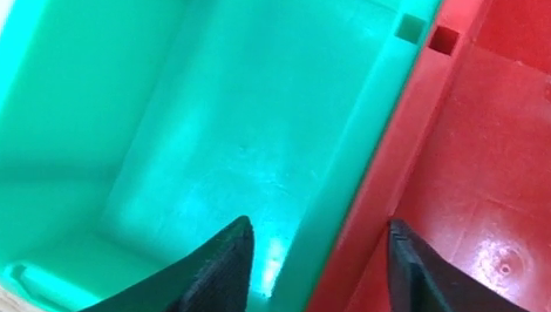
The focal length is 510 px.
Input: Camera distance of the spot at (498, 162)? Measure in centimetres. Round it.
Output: 19
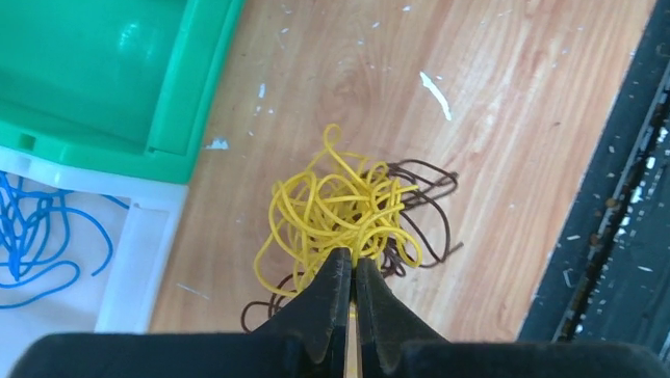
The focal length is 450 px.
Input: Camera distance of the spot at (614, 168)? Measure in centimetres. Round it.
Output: 29
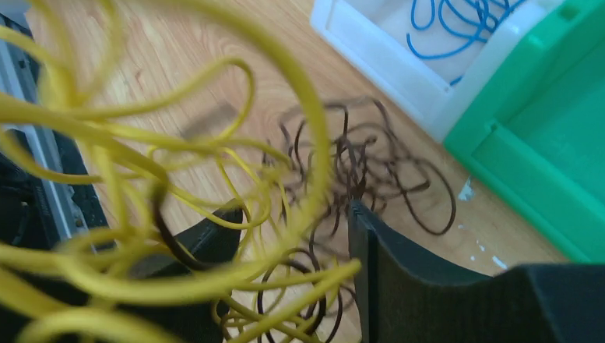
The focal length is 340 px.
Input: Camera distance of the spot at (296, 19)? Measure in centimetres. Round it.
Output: 27
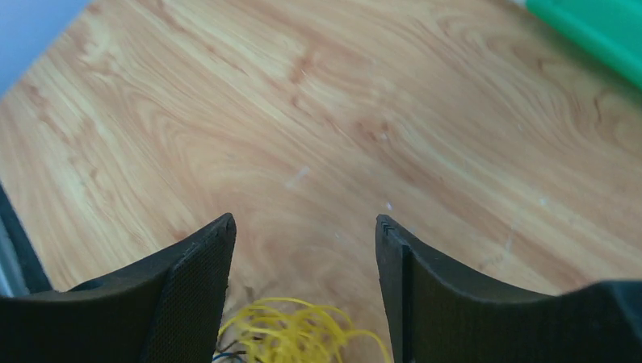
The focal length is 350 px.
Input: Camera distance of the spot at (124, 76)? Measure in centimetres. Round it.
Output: 36
